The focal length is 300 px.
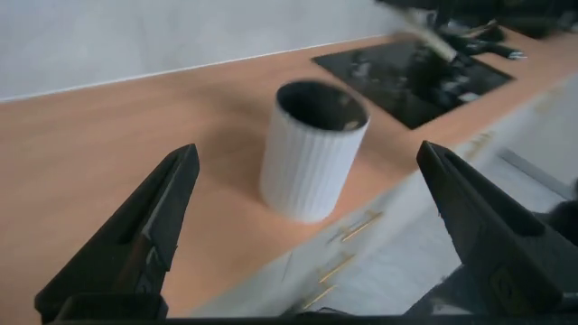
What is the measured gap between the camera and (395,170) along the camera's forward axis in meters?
0.610

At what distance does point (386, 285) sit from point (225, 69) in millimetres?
992

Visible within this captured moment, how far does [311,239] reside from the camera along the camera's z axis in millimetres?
481

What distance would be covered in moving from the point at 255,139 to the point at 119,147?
0.252 meters

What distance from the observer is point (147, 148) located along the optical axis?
21.41 inches

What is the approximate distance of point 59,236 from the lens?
402mm

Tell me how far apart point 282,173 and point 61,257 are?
0.313 metres

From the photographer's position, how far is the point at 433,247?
132.3 centimetres

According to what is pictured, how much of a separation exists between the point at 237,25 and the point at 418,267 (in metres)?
1.155

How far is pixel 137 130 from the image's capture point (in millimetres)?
571

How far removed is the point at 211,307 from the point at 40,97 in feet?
1.818

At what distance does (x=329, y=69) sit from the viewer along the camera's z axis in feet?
2.854

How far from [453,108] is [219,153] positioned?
0.666m

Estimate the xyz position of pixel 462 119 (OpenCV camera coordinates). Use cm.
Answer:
(47.6, -12.7, 80.0)

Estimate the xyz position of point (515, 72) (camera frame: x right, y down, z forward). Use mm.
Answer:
(837, -345, 1078)

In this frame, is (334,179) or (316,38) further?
(316,38)

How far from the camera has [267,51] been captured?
0.912m

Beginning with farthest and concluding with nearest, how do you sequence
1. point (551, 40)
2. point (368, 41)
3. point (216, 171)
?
1. point (551, 40)
2. point (368, 41)
3. point (216, 171)

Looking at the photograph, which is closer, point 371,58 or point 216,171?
point 216,171

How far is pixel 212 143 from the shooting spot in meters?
0.583

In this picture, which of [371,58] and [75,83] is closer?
[75,83]

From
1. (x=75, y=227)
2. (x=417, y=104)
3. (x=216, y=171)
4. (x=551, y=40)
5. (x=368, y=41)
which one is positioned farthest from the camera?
(x=551, y=40)

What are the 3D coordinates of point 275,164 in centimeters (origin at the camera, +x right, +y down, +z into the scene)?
(-1.8, -0.3, 44.4)
